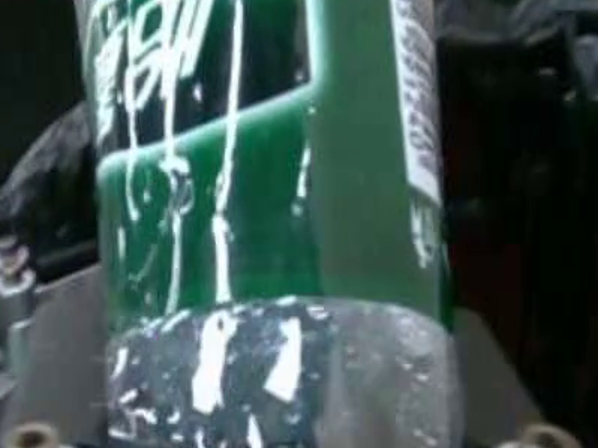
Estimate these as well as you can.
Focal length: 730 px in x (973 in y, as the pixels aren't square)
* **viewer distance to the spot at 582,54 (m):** 0.183
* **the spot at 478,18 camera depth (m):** 0.198
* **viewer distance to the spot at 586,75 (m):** 0.181
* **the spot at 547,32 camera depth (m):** 0.187
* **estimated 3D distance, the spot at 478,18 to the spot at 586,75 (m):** 0.029
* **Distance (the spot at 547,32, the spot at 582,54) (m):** 0.009
